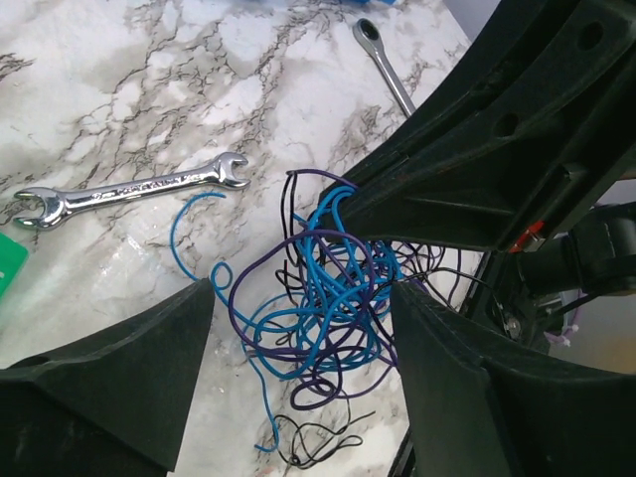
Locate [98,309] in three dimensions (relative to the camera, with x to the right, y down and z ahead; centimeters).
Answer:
(-12.7, 3.8, 22.1)

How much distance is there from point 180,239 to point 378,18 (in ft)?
1.25

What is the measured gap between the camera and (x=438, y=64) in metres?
0.52

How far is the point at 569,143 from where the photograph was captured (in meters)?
0.14

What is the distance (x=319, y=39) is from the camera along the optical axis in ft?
1.30

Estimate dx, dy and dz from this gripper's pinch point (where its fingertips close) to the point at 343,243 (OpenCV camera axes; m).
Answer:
(0.016, -0.018, 0.022)

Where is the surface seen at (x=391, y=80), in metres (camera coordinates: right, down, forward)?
(0.080, -0.184, 0.440)

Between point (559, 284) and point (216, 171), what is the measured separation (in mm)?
390

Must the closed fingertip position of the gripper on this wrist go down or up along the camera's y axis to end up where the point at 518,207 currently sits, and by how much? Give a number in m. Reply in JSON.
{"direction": "up", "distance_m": 0.034}

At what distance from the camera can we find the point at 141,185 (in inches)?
9.82

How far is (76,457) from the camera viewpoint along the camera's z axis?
0.222 feet

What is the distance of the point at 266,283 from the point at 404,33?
0.39 m

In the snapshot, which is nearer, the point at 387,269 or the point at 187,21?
the point at 387,269

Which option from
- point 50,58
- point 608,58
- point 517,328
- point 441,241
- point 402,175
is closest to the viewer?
point 608,58

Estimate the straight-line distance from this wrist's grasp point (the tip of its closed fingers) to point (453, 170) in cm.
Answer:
7.6

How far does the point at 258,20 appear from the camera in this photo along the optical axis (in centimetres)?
35.7

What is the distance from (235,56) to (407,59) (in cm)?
24.8

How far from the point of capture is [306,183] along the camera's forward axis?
0.33m

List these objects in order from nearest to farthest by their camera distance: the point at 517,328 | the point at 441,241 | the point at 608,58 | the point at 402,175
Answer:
1. the point at 608,58
2. the point at 402,175
3. the point at 441,241
4. the point at 517,328

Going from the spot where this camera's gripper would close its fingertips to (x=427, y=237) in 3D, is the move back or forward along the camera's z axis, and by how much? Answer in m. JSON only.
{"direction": "forward", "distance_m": 0.024}

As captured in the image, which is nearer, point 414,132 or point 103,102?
point 414,132

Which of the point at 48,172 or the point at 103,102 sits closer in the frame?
the point at 48,172

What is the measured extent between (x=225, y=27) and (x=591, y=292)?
1.435 feet

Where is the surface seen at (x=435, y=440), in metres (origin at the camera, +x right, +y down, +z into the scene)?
(0.029, 0.050, 0.098)

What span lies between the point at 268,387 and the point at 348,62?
0.33 meters

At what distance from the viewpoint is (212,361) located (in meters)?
0.25

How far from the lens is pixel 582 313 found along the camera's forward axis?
0.54m
